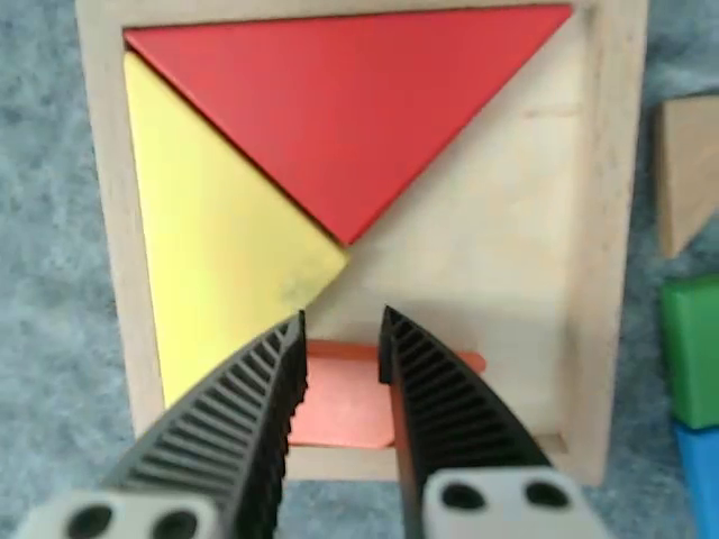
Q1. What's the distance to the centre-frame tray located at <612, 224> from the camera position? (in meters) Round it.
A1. I'd say 0.12 m.

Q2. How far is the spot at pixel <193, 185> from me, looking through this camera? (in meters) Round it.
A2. The depth is 0.12 m.

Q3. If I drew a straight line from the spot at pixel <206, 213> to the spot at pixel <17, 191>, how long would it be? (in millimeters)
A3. About 54 mm apart.

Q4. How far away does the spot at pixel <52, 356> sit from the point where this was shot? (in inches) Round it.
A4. I'd estimate 6 in.

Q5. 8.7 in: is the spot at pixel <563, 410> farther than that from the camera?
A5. No

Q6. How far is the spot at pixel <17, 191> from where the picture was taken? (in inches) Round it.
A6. About 5 in.

